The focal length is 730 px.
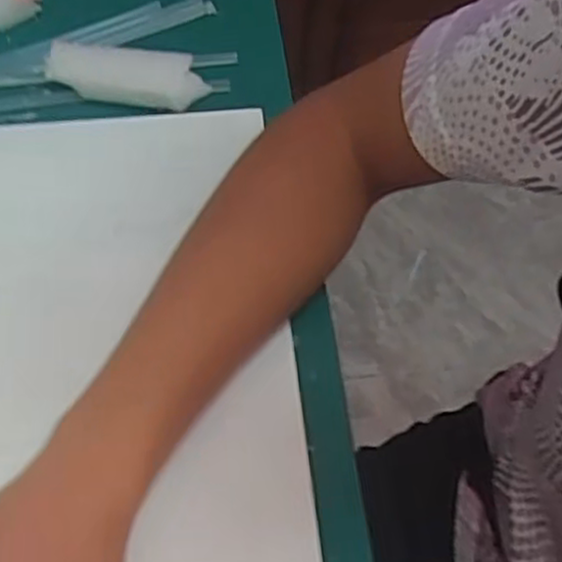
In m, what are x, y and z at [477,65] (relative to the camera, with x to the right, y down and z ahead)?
(0.083, -0.092, 0.313)

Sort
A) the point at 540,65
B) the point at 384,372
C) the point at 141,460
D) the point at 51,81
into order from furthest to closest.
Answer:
the point at 384,372, the point at 51,81, the point at 141,460, the point at 540,65

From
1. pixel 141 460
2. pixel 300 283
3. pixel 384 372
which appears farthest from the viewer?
pixel 384 372

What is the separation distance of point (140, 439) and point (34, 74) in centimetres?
28.5

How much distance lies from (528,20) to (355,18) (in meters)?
0.98

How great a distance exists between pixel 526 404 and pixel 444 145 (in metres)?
0.24

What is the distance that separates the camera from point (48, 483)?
0.31 m

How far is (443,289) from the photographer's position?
1267 mm

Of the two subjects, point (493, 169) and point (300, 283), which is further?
point (300, 283)

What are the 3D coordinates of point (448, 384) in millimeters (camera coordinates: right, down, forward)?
(266, 162, 1224)

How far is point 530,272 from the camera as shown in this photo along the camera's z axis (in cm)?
126.9

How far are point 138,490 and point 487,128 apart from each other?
219 mm

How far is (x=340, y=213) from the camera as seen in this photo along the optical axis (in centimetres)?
38.5

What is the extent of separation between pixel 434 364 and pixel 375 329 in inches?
4.24

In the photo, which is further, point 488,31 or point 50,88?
point 50,88

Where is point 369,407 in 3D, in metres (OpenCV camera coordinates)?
(0.137, 0.198, 1.202)

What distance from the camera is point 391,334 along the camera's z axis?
1232 millimetres

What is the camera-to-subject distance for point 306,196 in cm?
37.6

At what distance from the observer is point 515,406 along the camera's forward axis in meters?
0.52

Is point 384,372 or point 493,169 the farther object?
point 384,372

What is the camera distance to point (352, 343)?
1241 mm

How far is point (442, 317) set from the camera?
1.27 m

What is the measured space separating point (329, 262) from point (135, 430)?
0.13 meters
